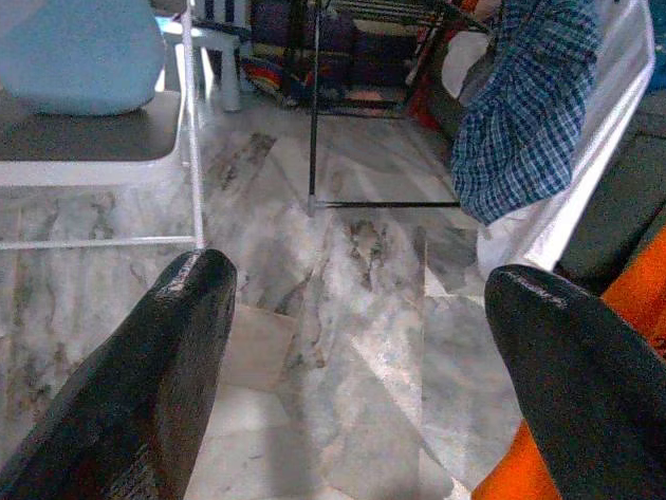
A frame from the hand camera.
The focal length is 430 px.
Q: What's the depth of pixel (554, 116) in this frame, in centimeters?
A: 65.6 centimeters
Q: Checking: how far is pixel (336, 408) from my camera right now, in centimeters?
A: 85.2 centimeters
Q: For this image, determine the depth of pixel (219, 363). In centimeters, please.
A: 9.6 centimeters
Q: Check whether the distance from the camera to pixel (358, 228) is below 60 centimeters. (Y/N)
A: N
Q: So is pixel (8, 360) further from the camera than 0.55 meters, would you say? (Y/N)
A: Y
